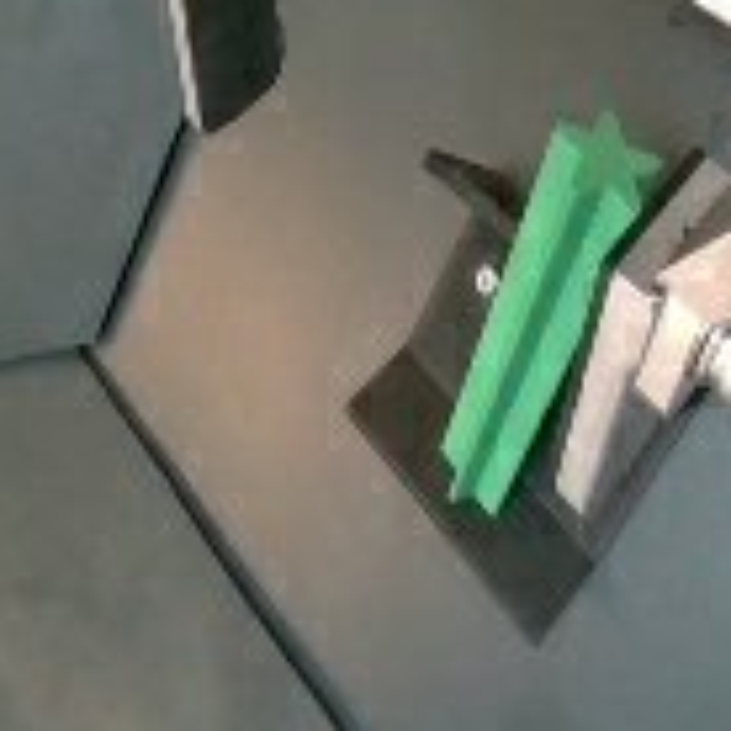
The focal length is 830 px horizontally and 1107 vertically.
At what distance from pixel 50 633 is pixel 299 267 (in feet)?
0.678

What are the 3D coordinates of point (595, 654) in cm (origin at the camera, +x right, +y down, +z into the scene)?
(10.5, 9.9, 37.5)

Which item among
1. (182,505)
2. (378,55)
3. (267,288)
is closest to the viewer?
(378,55)

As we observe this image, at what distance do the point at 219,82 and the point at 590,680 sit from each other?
0.295 m

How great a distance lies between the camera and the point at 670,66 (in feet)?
1.146

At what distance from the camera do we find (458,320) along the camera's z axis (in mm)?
394

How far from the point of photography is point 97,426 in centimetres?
50.6

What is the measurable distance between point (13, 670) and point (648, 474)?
34.1 centimetres

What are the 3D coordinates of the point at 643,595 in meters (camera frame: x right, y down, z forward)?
(0.123, 0.077, 0.364)

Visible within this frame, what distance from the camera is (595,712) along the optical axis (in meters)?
0.377

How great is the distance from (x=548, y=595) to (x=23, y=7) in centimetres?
35.0

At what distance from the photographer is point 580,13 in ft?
1.203

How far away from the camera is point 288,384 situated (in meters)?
0.453

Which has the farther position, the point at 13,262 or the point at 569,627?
the point at 13,262

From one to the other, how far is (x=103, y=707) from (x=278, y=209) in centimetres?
22.3

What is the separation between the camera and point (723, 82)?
1.114 feet

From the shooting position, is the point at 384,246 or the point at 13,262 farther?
the point at 13,262

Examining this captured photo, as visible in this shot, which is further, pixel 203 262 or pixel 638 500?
pixel 203 262

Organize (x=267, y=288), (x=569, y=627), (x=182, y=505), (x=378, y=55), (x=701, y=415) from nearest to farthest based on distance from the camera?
(x=701, y=415) → (x=569, y=627) → (x=378, y=55) → (x=267, y=288) → (x=182, y=505)

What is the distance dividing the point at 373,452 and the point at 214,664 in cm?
12.7

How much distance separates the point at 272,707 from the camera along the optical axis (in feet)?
1.445

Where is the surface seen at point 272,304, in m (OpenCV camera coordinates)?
(-0.051, -0.025, 0.456)

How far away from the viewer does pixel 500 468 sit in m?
0.351
